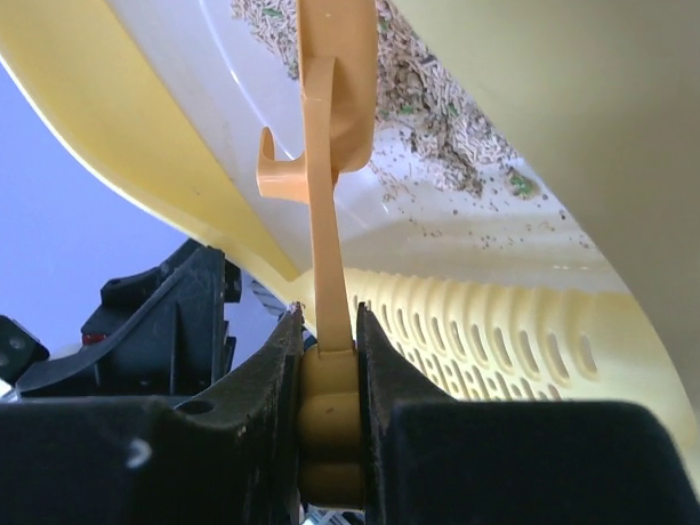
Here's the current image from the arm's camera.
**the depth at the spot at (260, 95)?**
About 27.7 cm from the camera.

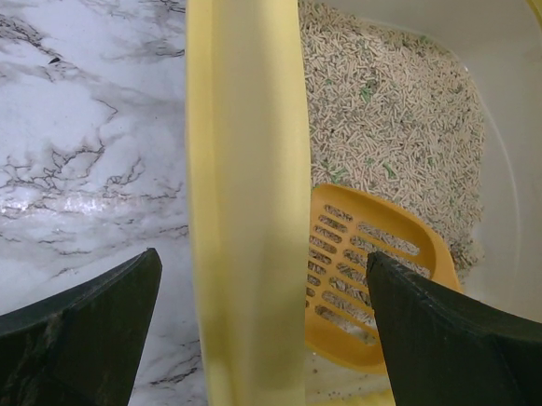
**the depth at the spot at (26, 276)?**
About 22.2 cm from the camera.

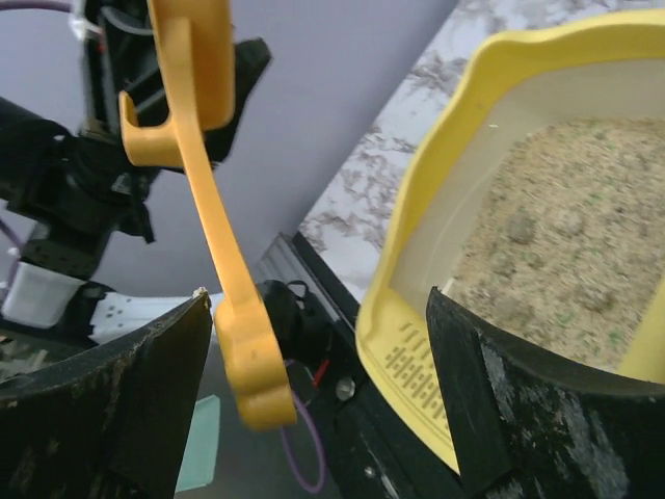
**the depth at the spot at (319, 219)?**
About 72.7 cm from the camera.

